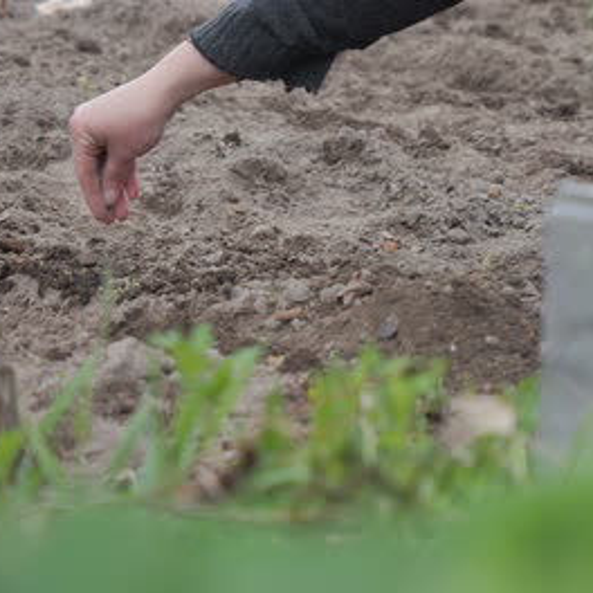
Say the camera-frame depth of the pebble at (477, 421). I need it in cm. around 223.2cm
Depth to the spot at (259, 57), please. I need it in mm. around 2888mm
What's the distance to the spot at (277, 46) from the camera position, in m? around 2.879m
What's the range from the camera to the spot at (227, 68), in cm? around 289.3cm
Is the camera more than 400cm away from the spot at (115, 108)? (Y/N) N
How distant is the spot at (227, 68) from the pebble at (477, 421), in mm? around 832mm
